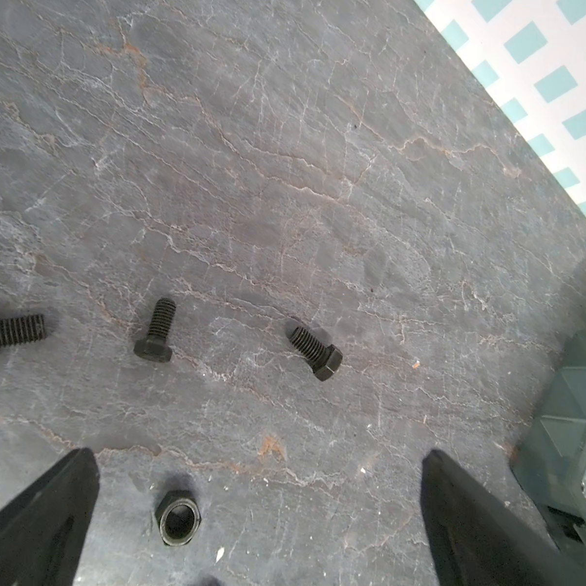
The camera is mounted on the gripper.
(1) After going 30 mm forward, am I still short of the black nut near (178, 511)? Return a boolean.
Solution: True
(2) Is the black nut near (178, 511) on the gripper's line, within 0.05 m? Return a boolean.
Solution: False
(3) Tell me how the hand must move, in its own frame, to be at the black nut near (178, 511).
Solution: 40 mm left, 93 mm down, 45 mm forward
